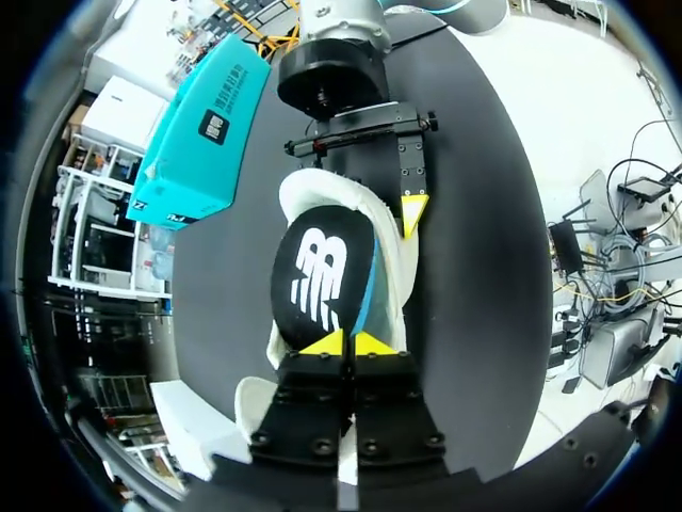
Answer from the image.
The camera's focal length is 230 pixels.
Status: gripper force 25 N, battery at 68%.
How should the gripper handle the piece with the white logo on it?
Pinch it gently by its edge so that it doesn't crease or get bent out of shape.
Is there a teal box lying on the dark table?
Yes, a teal box is on the dark table, toward the upper left.
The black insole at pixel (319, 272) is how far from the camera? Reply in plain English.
I'd estimate 126mm.
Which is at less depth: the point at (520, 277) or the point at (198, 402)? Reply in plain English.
The point at (520, 277) is closest.
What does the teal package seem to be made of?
It seems to be made of cardboard.
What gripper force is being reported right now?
The reported gripper force is 25 N.
